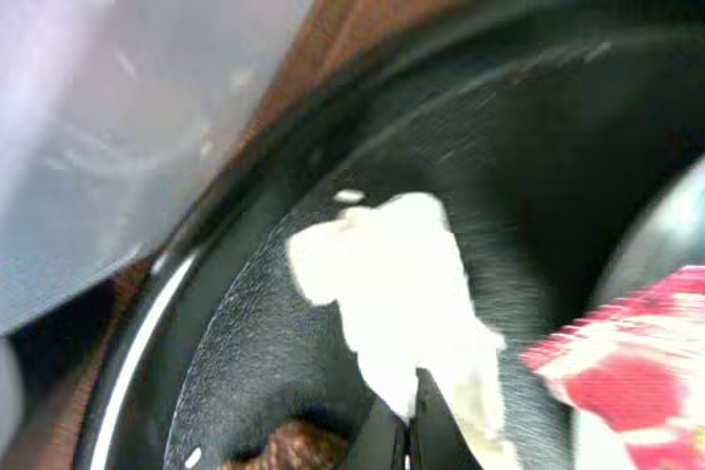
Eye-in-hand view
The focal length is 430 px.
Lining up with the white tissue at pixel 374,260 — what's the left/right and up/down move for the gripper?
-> left: 9 mm and up: 15 mm
